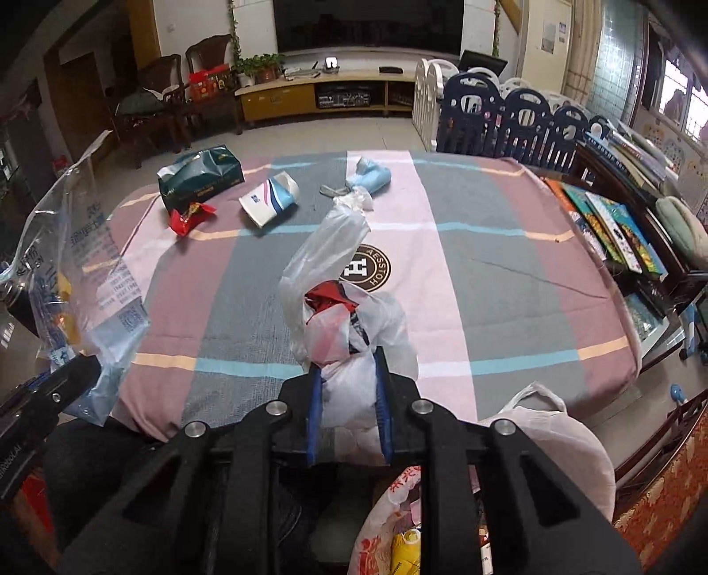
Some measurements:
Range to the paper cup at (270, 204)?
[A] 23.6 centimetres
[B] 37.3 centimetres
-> B
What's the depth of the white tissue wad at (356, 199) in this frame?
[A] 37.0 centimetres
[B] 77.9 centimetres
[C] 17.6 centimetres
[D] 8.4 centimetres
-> A
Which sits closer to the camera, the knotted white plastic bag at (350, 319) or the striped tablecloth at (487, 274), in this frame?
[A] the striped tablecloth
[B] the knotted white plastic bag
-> B
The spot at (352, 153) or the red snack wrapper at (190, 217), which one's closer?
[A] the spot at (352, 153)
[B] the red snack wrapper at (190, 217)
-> B
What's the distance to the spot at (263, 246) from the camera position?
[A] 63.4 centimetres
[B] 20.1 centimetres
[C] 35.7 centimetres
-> C
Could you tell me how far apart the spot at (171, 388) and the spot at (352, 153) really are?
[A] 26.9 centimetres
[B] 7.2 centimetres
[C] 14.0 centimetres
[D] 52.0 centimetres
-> D
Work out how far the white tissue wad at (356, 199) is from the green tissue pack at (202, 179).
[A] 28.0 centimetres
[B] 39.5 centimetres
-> A
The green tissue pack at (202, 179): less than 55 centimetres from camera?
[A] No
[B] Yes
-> B
